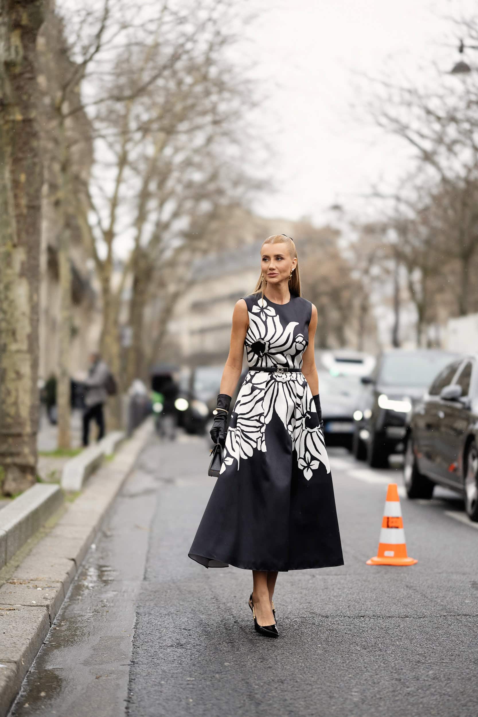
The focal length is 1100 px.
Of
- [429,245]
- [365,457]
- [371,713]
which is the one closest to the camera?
[371,713]

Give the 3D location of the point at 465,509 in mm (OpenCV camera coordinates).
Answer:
(2189, 1454, 10641)

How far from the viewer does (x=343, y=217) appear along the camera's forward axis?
39.6m

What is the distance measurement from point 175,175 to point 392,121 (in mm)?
6973

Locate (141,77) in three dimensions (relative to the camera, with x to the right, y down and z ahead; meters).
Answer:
(-1.50, -4.30, 16.88)

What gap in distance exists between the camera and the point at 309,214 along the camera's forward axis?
48594 mm

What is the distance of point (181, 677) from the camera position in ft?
15.2

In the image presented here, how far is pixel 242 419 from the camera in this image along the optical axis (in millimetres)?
5387

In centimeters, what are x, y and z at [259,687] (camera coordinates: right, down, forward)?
(8, 133, 447)

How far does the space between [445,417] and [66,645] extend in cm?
628

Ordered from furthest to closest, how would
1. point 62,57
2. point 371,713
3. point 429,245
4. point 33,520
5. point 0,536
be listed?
1. point 429,245
2. point 62,57
3. point 33,520
4. point 0,536
5. point 371,713

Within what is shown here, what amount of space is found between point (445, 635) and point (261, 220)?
117ft

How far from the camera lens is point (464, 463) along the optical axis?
10.0 meters

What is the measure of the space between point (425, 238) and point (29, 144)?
84.2ft

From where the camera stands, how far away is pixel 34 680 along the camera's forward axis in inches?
183

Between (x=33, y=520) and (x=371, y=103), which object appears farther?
(x=371, y=103)

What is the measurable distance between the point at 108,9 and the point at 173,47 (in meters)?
2.68

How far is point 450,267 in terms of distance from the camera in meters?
41.4

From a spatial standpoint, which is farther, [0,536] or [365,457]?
[365,457]

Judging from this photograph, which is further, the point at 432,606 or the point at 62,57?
the point at 62,57

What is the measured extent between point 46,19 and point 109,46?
388cm

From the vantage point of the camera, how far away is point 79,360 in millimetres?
56469

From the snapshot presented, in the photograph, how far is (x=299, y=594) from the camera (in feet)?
21.5
